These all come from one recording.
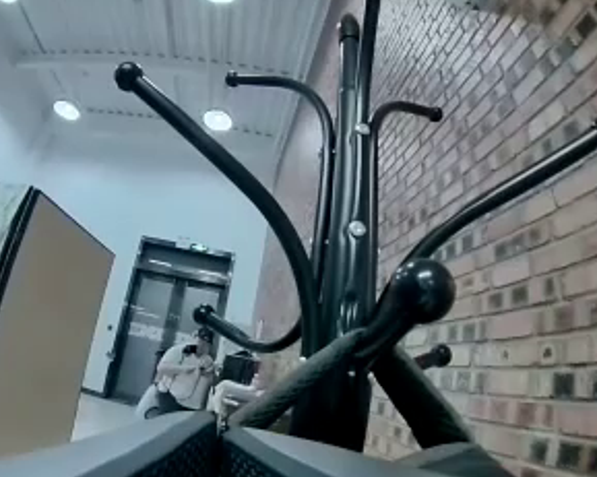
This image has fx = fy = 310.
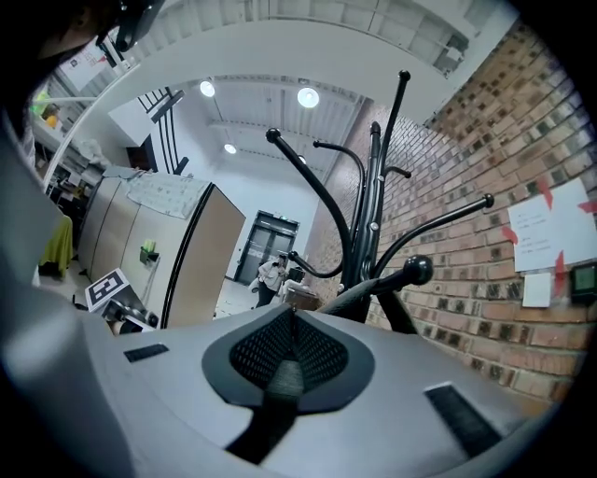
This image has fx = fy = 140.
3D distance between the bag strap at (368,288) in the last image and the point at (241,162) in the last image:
6.91 meters.
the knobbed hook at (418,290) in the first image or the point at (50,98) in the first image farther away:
The point at (50,98) in the first image.
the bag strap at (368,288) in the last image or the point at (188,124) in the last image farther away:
The point at (188,124) in the last image.
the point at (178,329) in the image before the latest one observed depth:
4.88 meters.
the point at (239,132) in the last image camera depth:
4.72 meters.
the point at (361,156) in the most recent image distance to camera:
1.92 meters.
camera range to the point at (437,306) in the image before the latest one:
0.10 meters.
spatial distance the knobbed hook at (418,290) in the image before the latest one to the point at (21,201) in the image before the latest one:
1.42 meters.
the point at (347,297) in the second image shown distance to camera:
0.13 meters.
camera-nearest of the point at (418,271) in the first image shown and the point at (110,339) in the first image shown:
The point at (418,271) in the first image shown.
